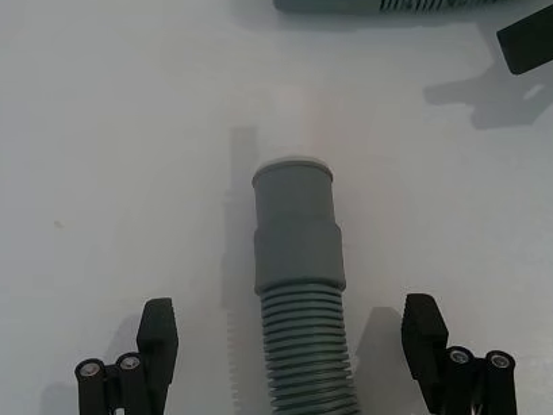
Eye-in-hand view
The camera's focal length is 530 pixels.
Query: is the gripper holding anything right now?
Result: No, the jaws are open and empty.
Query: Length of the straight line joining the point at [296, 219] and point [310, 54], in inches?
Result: 3.1 inches
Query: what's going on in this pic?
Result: A grey ribbed hose with a smooth end lies on a pale surface between two open black gripper fingers, with part of another grey ribbed piece at the top edge.
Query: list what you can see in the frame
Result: Grey corrugated hose end, part of another grey ribbed piece, two black gripper fingers, a black object at the upper right, and a pale surface.
